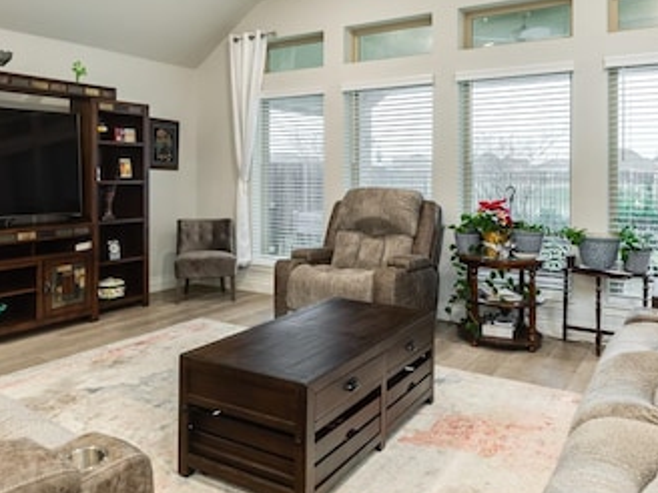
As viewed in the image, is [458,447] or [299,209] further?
[299,209]

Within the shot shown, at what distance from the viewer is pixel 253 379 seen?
2.14 meters

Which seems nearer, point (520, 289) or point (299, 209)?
point (520, 289)

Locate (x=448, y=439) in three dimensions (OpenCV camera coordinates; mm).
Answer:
(538, 858, 2713)

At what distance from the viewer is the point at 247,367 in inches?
86.2

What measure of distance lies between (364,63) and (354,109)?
434 mm

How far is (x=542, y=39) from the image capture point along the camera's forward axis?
14.0 feet

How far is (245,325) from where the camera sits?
15.0 feet

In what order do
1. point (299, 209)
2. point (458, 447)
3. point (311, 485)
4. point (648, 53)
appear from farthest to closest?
point (299, 209)
point (648, 53)
point (458, 447)
point (311, 485)

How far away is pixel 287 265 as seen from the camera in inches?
168

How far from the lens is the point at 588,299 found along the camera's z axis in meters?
4.29

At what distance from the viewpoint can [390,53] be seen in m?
4.98

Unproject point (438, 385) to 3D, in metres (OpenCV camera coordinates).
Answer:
(0.62, 0.77, 3.36)

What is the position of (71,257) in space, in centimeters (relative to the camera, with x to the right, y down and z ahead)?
(-203, 7, 446)

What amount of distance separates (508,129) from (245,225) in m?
2.70

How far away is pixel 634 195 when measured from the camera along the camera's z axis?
4084 mm

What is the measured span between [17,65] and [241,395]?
3.80m

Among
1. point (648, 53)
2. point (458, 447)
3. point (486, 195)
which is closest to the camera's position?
point (458, 447)

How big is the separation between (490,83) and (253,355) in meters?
3.24

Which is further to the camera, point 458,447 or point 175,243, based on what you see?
point 175,243

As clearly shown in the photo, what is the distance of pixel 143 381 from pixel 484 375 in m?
2.01

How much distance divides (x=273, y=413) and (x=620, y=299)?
314 cm

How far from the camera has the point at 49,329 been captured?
14.4 feet
